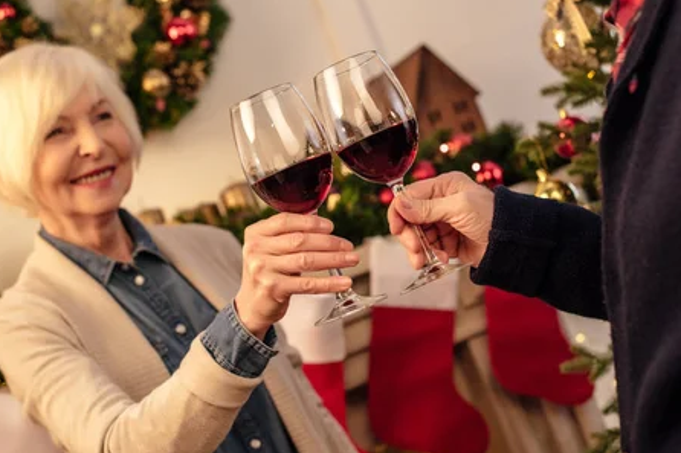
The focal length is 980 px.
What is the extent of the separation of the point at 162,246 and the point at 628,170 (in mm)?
1103

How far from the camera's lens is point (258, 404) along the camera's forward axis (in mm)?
1587

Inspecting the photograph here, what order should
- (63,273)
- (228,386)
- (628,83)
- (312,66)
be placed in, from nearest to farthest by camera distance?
(628,83) → (228,386) → (63,273) → (312,66)

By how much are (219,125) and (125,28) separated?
1.39 feet

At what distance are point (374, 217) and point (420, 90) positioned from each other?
2.40 feet

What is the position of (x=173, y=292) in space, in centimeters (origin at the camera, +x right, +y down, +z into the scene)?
(-28, 11, 166)

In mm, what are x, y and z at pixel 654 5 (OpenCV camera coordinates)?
(228, -161, 725)

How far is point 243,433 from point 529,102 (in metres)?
2.39

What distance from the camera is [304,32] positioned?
3.41 m

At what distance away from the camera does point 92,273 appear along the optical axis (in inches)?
63.8

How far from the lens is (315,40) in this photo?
3.41 meters

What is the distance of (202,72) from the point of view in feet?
10.0

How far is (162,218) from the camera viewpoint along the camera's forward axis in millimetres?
2585

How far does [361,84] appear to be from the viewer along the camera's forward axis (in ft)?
3.43

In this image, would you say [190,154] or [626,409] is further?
[190,154]

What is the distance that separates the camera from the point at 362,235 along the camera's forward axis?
2.44 m

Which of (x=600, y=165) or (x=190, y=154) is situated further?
(x=190, y=154)

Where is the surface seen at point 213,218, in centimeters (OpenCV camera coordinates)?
(-33, -2, 255)

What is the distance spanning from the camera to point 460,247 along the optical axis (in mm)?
1169

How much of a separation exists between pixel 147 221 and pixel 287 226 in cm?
165

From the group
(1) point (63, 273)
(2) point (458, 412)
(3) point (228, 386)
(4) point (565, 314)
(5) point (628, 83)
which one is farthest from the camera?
(4) point (565, 314)

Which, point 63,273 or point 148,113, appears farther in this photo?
point 148,113

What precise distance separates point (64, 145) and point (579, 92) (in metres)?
1.08
